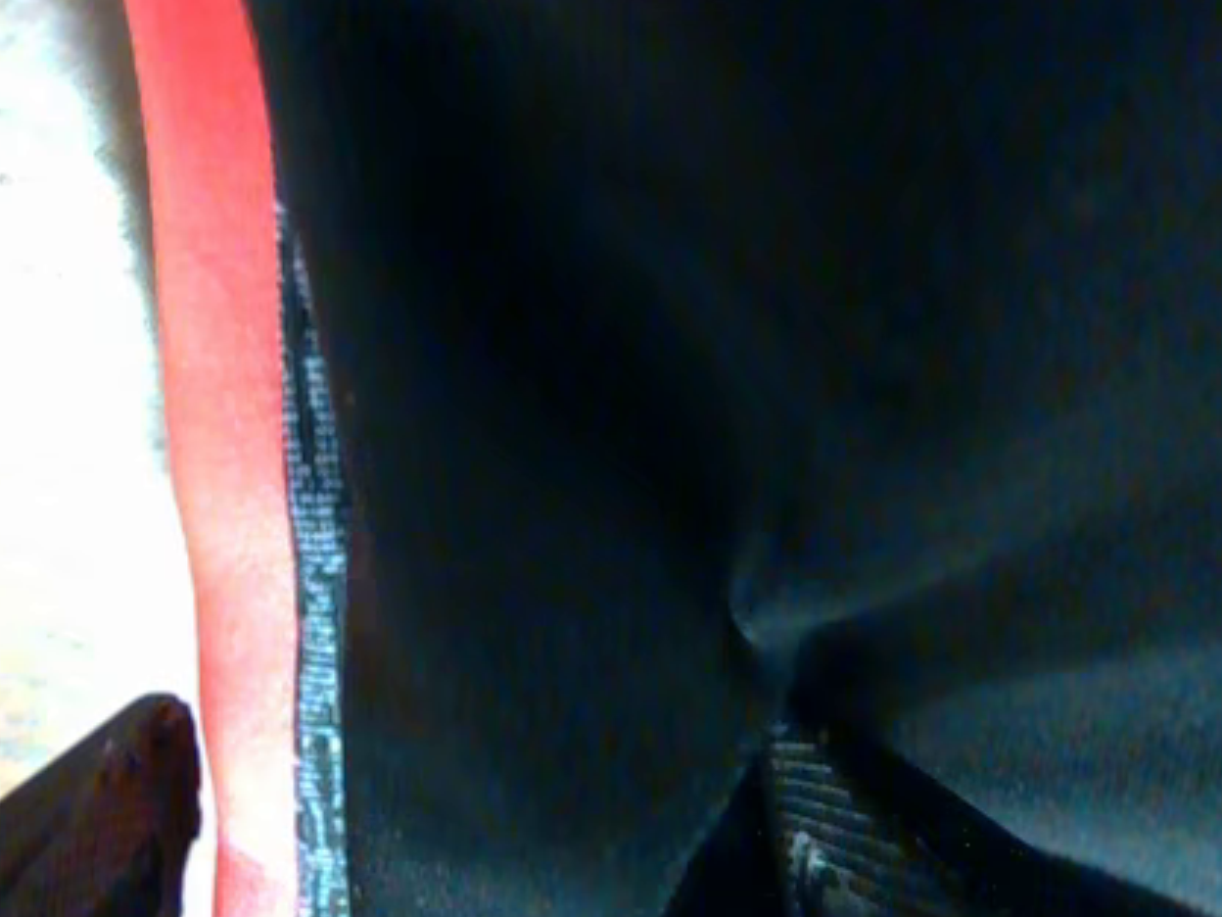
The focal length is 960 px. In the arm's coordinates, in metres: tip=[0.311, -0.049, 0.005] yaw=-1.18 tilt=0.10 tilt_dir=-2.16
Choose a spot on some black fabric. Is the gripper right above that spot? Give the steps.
Black fabric: pixel (844, 195)
Spot straight below the gripper: (468, 742)
Gap right in the picture ≈ 0.034 m
Gap up in the picture ≈ 0.050 m
Picture right, in the arm's axes = (cos(yaw), sin(yaw)) = (cos(-1.18), sin(-1.18)) = (0.381, -0.925)
Picture up, in the arm's axes = (-sin(yaw), cos(yaw)) = (0.925, 0.381)
Move = gap right · picture right + gap up · picture up = 0.034 · (0.381, -0.925) + 0.050 · (0.925, 0.381) = (0.059, -0.012) m
Target = tip + move = (0.311, -0.049) + (0.059, -0.012) = (0.370, -0.061) m
Length of the move = √(0.059² + (-0.012)²) = 0.060 m
Lined up (within 0.02 m)? 0.060 ≥ 0.02, so no
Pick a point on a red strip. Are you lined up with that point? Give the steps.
Red strip: pixel (198, 74)
Spot straight below the gripper: (468, 742)
Gap right in the picture ≈ -0.021 m
Gap up in the picture ≈ 0.061 m
Picture right, in the arm's axes = (cos(yaw), sin(yaw)) = (cos(-1.18), sin(-1.18)) = (0.381, -0.925)
Picture up, in the arm's axes = (-sin(yaw), cos(yaw)) = (0.925, 0.381)
Move = gap right · picture right + gap up · picture up = -0.021 · (0.381, -0.925) + 0.061 · (0.925, 0.381) = (0.048, 0.043) m
Target = tip + move = (0.311, -0.049) + (0.048, 0.043) = (0.359, -0.006) m
Length of the move = √(0.048² + 0.043²) = 0.064 m
Lined up (within 0.02 m)? 0.064 ≥ 0.02, so no
